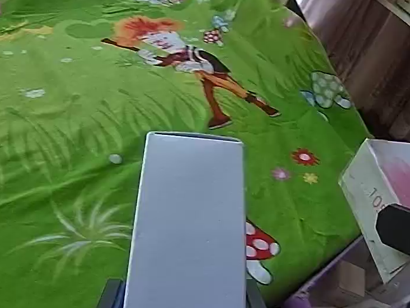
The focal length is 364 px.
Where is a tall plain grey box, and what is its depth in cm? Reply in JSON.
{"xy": [185, 257], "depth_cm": 10.6}
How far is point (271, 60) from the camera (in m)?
0.48
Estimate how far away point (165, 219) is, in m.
0.11
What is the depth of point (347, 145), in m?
0.43
